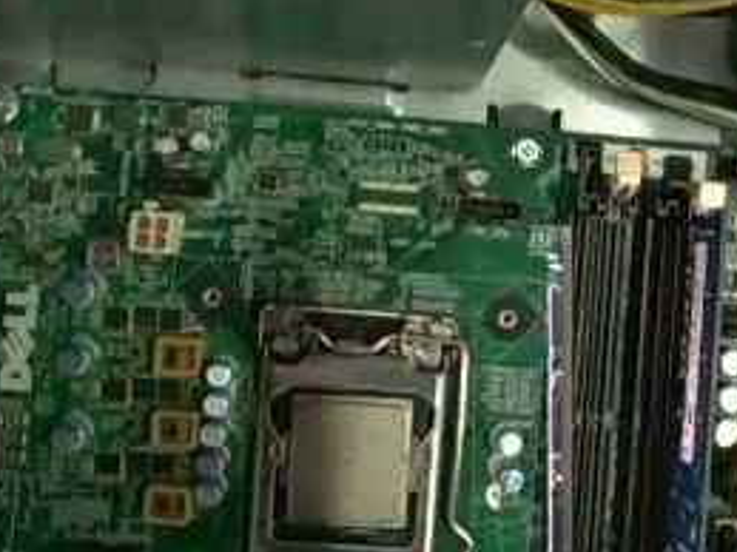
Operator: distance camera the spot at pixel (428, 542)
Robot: approximately 0.287 meters
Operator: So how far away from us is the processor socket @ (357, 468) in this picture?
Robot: approximately 0.286 meters
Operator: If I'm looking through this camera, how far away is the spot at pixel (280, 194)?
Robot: approximately 0.291 meters
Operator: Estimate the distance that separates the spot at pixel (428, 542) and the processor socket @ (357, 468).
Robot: approximately 0.026 meters
